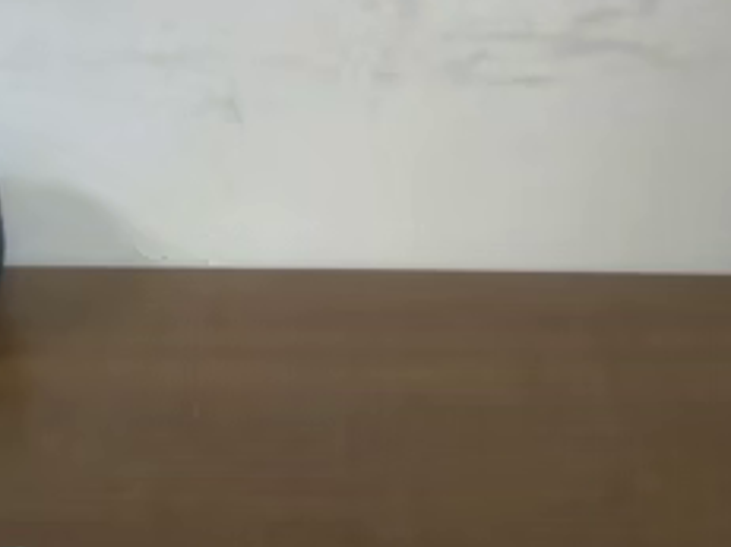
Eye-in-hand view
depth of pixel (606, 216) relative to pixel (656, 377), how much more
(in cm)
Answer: 11.6
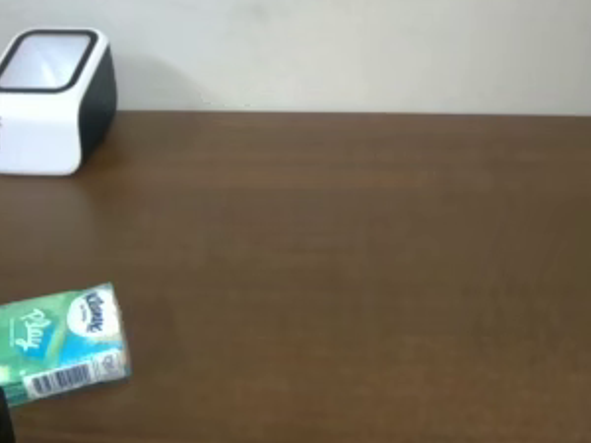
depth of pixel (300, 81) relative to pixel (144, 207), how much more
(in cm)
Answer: 13.9
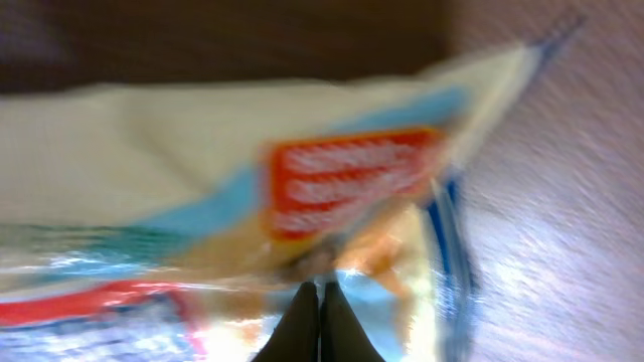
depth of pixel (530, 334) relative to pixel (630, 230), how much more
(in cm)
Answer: 2.1
